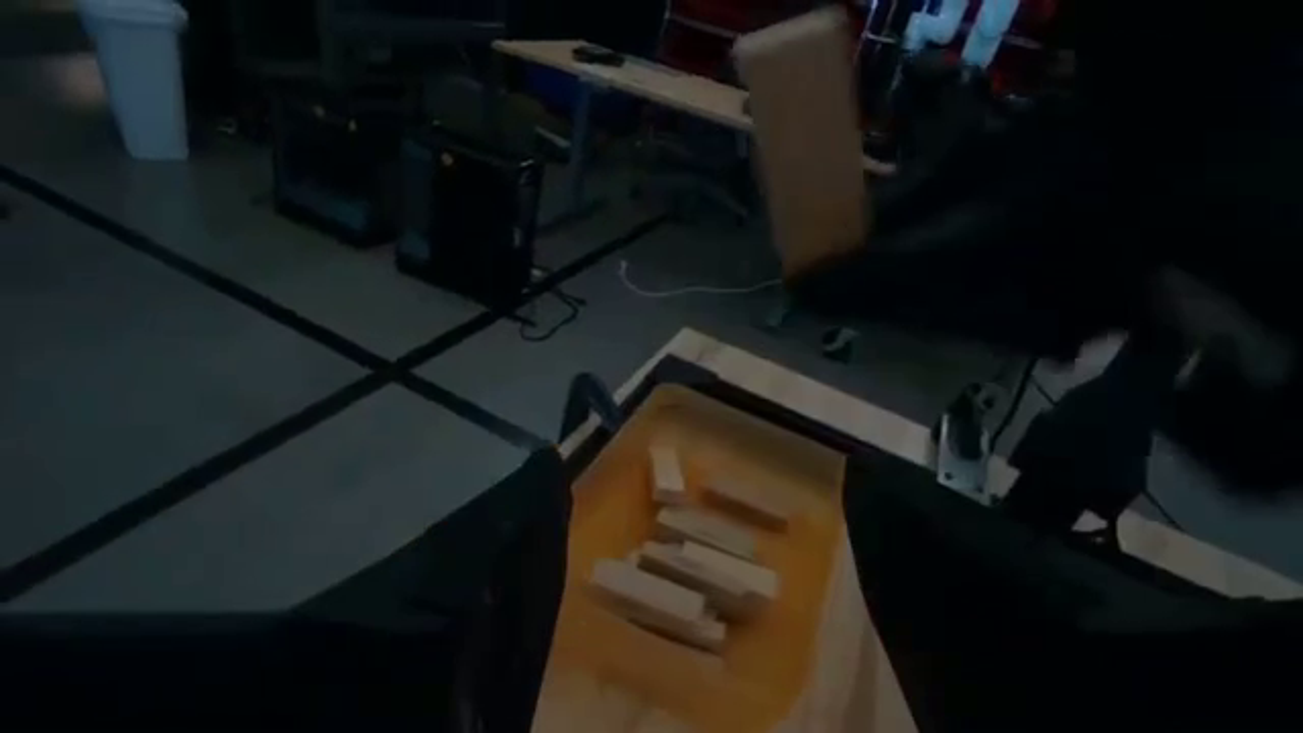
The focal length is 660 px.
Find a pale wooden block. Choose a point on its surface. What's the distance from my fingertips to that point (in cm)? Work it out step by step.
Where the fingertips would meet: at (717, 487), depth ≈ 11.0 cm
Pale wooden block: at (685, 526), depth ≈ 50.2 cm
Ahead = object depth - fingertip depth = 50.2 - 11.0 = 39.2 cm
Right of the fingertips ≈ 1.2 cm
Down from the fingertips ≈ 9.8 cm
Distance = √(ahead² + right² + down²) = √(39.2² + 1.2² + 9.8²) = 40.4 cm
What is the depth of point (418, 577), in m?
0.064
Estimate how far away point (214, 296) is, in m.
2.060
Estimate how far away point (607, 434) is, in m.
0.596
